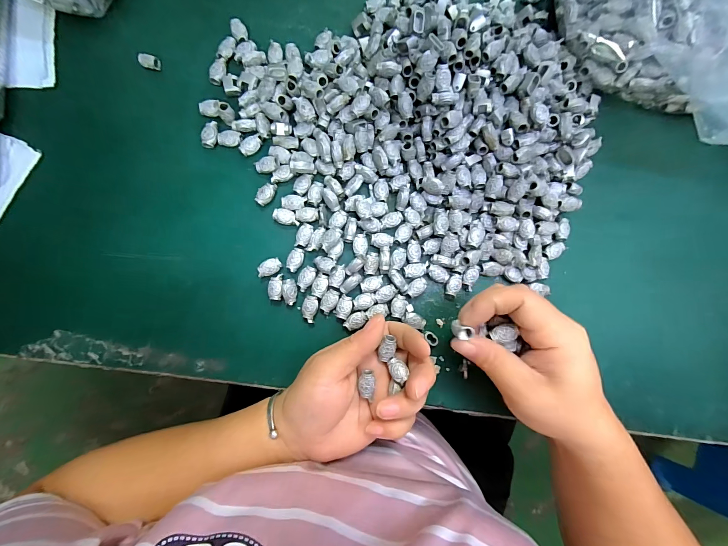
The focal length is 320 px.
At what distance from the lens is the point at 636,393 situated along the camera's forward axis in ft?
0.923

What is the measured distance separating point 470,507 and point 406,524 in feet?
0.164

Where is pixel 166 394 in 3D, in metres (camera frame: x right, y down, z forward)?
(-0.622, 0.383, 0.995)

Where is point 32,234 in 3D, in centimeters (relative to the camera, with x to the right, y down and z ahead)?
(-28.3, -3.3, 26.9)

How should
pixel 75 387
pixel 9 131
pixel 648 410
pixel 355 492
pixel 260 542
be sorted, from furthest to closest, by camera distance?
pixel 75 387, pixel 648 410, pixel 9 131, pixel 355 492, pixel 260 542

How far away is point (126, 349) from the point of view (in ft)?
0.821

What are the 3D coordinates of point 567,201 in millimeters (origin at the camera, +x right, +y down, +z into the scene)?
(173, -61, 268)

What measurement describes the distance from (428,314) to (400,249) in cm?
6.0

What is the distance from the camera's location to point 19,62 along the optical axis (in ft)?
0.823

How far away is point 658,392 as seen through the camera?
0.280 meters

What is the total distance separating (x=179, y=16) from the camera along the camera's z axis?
273mm

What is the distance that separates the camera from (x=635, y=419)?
0.278 m

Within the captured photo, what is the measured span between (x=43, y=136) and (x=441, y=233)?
0.333 metres

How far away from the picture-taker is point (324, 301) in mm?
257

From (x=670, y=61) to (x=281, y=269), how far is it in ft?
1.184

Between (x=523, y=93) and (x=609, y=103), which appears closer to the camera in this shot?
(x=523, y=93)

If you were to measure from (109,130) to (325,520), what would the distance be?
329mm

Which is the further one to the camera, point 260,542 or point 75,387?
point 75,387

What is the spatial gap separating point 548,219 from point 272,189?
0.758 ft

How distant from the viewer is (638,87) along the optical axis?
0.267 meters

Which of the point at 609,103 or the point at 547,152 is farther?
the point at 609,103

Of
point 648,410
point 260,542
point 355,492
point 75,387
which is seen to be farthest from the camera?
point 75,387

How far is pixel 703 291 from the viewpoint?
0.957ft
